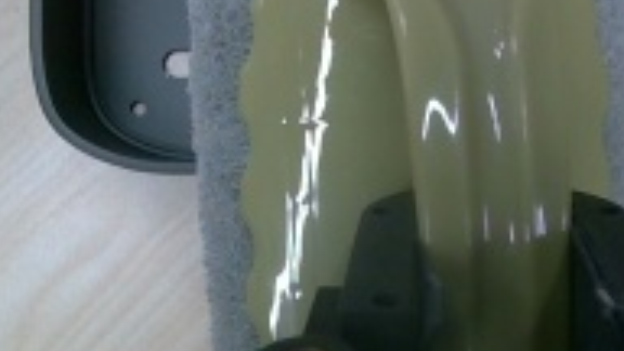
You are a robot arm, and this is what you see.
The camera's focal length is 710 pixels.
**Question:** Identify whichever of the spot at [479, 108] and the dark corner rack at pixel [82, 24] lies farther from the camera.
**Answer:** The dark corner rack at pixel [82, 24] is farther.

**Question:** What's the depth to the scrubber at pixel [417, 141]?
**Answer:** The depth is 9.0 centimeters.

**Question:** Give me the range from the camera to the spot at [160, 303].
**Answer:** That's 22.9 centimeters.

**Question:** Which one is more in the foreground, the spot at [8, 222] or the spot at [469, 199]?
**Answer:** The spot at [469, 199] is in front.

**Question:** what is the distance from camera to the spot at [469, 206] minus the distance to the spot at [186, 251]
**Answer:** My estimate is -13.9 centimeters.

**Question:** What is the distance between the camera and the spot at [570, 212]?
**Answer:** 9.1 centimeters or so.

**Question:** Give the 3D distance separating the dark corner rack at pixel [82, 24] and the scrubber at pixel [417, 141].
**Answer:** My estimate is 15.5 centimeters.

